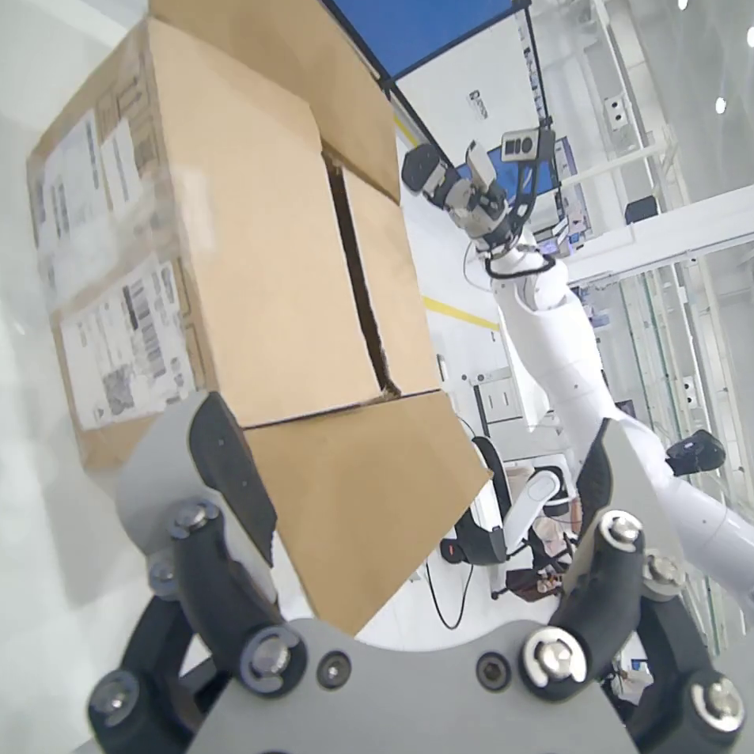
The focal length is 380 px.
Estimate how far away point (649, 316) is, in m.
5.987
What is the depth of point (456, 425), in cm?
43.3
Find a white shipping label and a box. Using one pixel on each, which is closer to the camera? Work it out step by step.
White shipping label: at (128, 361), depth: about 21.3 cm
Box: at (205, 248), depth: about 19.1 cm
Comparison: 19.1 < 21.3
Answer: box
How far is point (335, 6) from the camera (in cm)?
212.9
